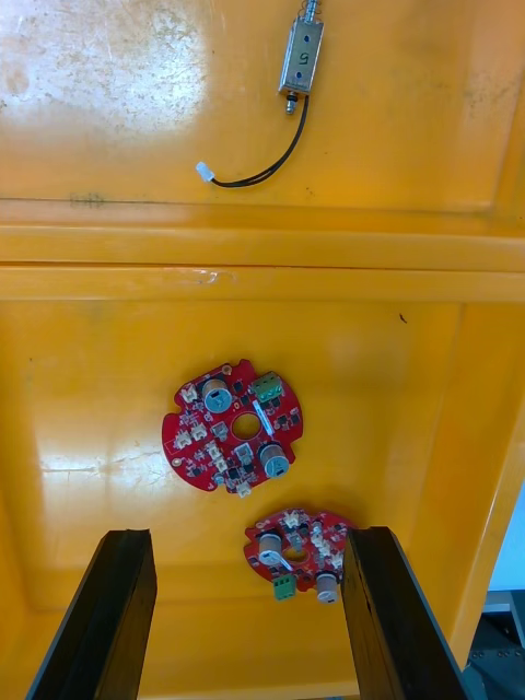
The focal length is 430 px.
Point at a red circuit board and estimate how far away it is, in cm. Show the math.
Position in the image: (188, 441)
Endpoints: (174, 469), (289, 387)
Apparent span = √((289 − 174)² + (469 − 387)²) = 141 px
Physical span ≈ 9.1 cm
Depth = focal length × physical span / apparent span = 430 × 9.1 / 141 = 27.8 cm
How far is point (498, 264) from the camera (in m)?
0.191
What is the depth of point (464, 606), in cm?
27.8
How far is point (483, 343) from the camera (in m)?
0.252
